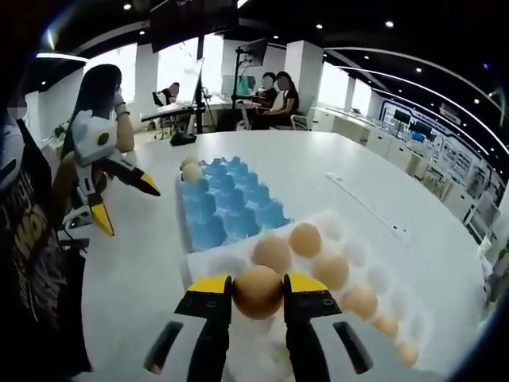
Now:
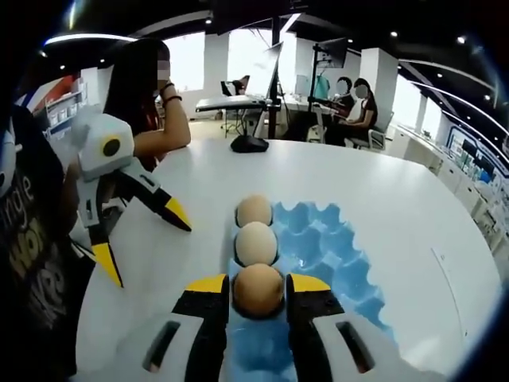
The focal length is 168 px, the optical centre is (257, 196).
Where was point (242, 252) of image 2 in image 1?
[186, 176]
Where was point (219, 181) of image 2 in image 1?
[167, 162]
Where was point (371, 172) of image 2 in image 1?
[277, 142]
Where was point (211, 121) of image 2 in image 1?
[145, 132]
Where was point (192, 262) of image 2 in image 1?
[160, 198]
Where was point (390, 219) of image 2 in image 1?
[287, 164]
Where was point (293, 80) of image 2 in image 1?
[220, 81]
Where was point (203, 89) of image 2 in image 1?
[134, 102]
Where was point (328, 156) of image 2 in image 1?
[241, 137]
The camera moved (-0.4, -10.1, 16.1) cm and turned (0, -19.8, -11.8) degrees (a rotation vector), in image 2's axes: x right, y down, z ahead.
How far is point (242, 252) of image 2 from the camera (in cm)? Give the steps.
Match in image 1: (186, 176)
Lens distortion: too large to triangulate
Estimated depth ≈ 14.4 cm
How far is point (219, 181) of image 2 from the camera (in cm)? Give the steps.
Match in image 1: (167, 162)
Lens distortion: too large to triangulate
Estimated depth ≈ 31.0 cm
